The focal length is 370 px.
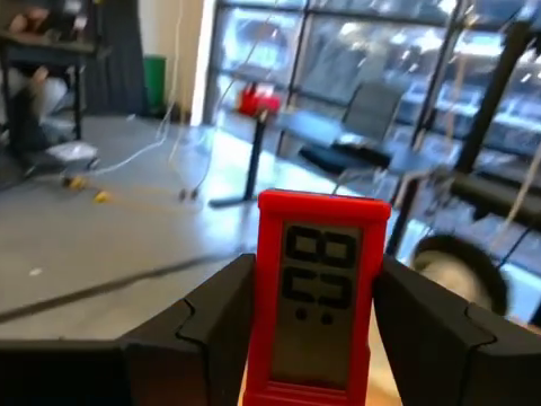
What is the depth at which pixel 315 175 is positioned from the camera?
3860 mm

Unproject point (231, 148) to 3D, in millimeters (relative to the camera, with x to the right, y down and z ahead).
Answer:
(-452, -636, 4285)

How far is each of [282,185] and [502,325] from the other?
342.6 centimetres

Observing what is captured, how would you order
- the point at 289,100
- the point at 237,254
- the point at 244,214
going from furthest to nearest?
1. the point at 289,100
2. the point at 244,214
3. the point at 237,254

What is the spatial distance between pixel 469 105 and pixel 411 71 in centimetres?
57.5

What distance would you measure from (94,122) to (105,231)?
2578mm

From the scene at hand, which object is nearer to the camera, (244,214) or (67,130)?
(244,214)

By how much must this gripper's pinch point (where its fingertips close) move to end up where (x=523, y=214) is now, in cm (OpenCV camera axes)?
(55.3, 0.6, 68.7)

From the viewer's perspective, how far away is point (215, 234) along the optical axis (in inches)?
98.20

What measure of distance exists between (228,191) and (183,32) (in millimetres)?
2518

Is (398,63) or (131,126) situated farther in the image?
(131,126)

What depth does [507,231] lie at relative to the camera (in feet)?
2.747

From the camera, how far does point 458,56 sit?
2883 mm

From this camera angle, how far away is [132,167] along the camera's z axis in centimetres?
329.5

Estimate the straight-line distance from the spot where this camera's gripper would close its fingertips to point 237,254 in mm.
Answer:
2216

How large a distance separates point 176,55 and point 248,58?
0.985 m

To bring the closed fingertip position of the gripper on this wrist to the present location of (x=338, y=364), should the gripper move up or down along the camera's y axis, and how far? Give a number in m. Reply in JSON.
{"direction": "down", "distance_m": 0.022}

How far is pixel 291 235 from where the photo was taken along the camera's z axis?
95mm

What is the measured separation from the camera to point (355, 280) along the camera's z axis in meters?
0.094

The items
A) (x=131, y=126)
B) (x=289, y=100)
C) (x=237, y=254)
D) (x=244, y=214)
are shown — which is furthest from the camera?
(x=131, y=126)

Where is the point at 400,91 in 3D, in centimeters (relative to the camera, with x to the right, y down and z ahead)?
(95.2, -81.1, 264.6)

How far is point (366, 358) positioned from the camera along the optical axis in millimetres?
94

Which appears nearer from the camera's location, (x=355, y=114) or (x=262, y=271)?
(x=262, y=271)

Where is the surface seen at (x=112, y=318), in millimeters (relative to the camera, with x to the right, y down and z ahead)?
(-692, 506, 1598)

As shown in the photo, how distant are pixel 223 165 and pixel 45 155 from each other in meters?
1.593

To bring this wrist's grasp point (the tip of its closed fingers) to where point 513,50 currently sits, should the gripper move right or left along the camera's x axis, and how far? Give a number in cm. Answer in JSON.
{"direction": "right", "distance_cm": 56.6}

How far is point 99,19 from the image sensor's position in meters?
2.740
